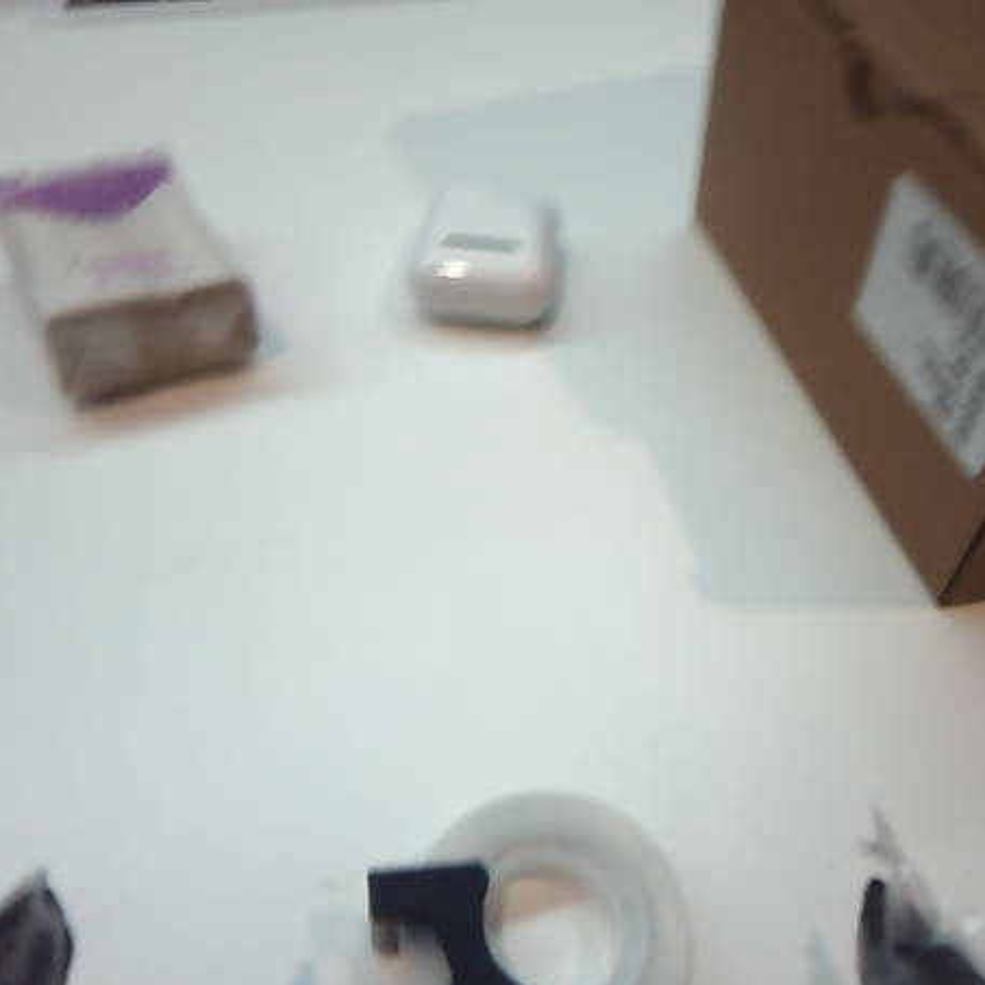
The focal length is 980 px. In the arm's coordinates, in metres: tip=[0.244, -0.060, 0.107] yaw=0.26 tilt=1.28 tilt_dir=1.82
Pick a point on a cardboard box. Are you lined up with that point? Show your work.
Cardboard box: pixel (964, 205)
Where the gripper would land if lowered vertically: below the picture
Gap right in the picture ≈ 0.090 m
Gap up in the picture ≈ 0.149 m
Picture right, in the arm's axes = (cos(yaw), sin(yaw)) = (cos(0.26), sin(0.26)) = (0.966, 0.257)
Picture up, in the arm's axes = (-sin(yaw), cos(yaw)) = (-0.257, 0.966)
Move = gap right × picture right + gap up × picture up = 0.090 × (0.966, 0.257) + 0.149 × (-0.257, 0.966) = (0.049, 0.167) m
New position = tip + move = (0.244, -0.060) + (0.049, 0.167) = (0.293, 0.107) m
Distance to move = √(0.049² + 0.167²) = 0.174 m
Lined up (within 0.02 m)? 0.174 ≥ 0.02, so no
